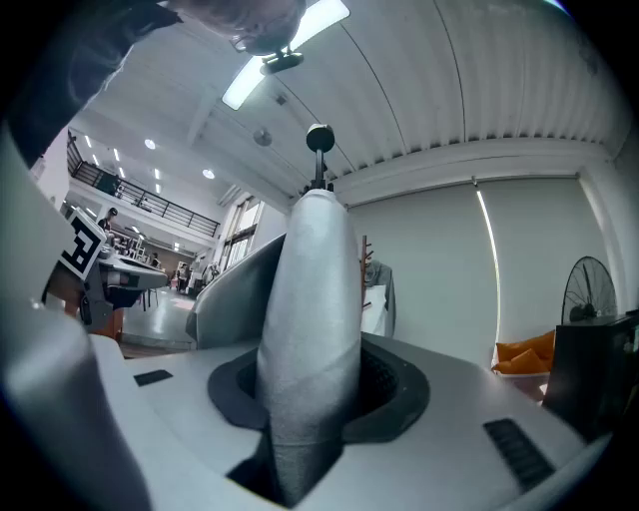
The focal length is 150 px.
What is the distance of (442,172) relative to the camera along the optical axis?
4.443 feet

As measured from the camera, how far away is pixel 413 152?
1480 mm

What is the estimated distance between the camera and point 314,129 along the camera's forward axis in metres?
0.154

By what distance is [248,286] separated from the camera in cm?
9.5

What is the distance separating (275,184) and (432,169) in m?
2.362

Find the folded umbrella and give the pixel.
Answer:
(311, 300)

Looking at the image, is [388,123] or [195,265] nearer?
[388,123]

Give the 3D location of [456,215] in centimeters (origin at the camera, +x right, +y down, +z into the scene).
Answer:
(150.1, -44.4, 129.3)

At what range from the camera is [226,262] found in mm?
4840

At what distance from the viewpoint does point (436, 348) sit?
106.1 centimetres

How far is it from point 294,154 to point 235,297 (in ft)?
7.191

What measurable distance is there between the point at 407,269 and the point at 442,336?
0.755 m

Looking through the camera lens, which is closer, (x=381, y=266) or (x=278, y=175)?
(x=381, y=266)

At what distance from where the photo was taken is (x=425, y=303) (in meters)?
1.263

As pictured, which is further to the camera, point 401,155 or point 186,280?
point 186,280

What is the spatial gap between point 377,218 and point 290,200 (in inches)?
66.96

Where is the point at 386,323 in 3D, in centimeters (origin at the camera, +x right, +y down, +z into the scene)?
(43.2, 44.8, 88.4)

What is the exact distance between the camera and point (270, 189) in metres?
2.401
